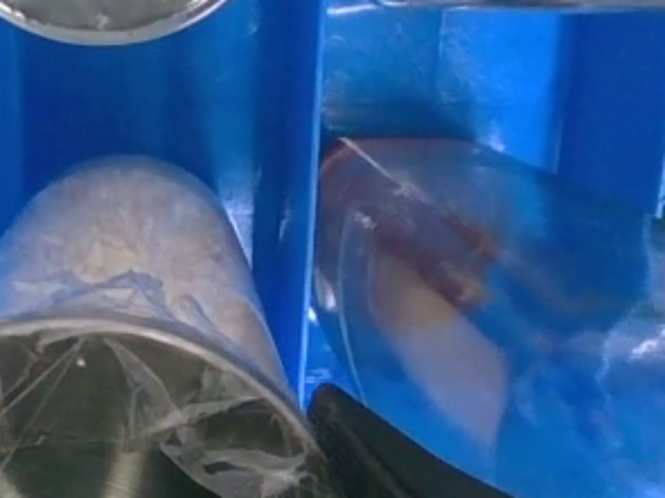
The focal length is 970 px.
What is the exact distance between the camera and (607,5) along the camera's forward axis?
0.532ft

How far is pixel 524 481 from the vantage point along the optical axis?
13.9 cm

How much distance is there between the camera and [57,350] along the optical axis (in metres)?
0.107

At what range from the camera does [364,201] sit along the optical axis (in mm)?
243

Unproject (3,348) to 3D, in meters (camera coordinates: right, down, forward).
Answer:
(-0.037, 0.011, 0.106)

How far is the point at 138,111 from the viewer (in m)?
0.285

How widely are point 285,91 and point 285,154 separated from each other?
0.69 inches

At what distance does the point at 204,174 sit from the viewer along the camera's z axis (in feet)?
0.958

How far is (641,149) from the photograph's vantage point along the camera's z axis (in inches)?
10.54

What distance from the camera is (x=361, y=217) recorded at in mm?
239

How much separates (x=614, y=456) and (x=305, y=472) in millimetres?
36

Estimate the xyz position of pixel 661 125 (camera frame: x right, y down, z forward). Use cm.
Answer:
(7.7, -3.0, 25.9)

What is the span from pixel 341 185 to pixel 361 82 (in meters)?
0.049

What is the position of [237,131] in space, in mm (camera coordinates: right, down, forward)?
(-29, -35, 292)

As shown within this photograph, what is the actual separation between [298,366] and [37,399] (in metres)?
0.144

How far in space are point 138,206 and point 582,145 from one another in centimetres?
14.8

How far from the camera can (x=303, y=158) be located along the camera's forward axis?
24.7 cm

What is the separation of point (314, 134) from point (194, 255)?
82 millimetres
